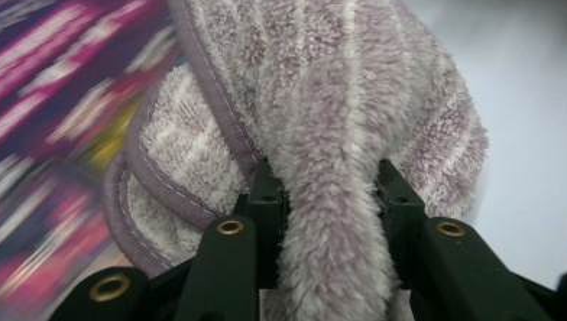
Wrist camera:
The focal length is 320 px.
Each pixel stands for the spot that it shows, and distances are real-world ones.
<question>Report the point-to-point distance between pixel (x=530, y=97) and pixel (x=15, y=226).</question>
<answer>about 0.244 metres</answer>
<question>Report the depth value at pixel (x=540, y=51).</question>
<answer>about 0.183 metres</answer>
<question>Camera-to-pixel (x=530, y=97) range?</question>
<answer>about 0.164 metres</answer>
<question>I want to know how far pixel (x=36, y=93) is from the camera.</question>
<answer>about 0.149 metres</answer>
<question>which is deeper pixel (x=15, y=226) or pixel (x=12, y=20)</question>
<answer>pixel (x=12, y=20)</answer>
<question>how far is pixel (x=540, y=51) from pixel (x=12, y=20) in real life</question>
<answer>about 0.302 metres</answer>
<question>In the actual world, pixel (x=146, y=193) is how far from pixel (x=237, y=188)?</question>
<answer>about 0.031 metres</answer>
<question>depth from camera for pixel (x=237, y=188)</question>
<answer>about 0.110 metres</answer>
